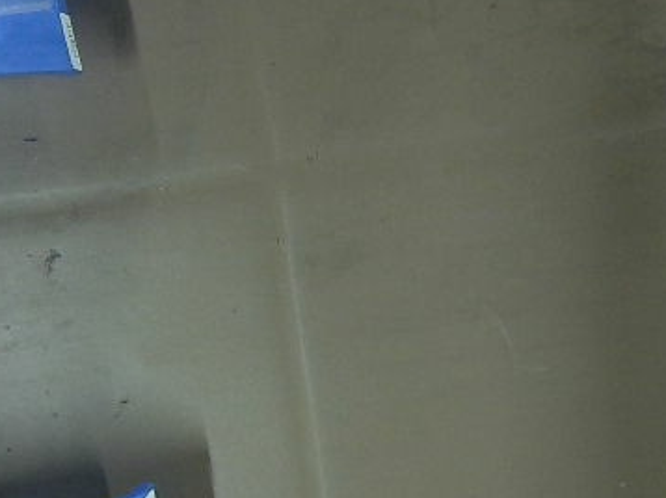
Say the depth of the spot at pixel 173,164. Around 44.5 centimetres
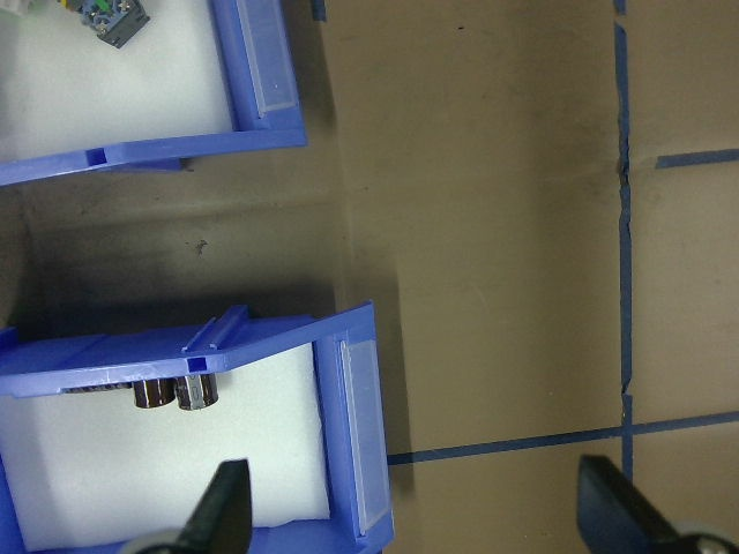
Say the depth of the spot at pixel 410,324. Around 45.8 centimetres
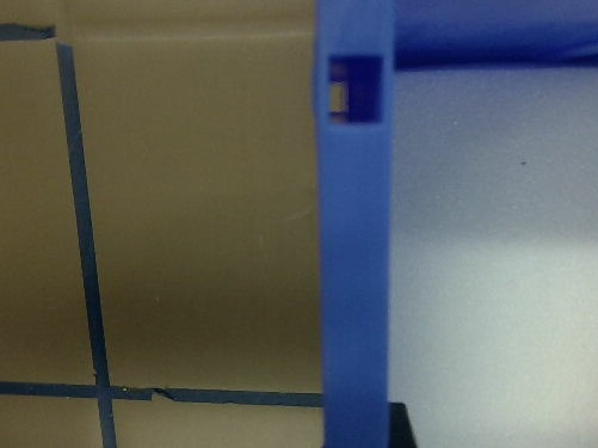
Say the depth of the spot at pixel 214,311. Around 36.8 centimetres
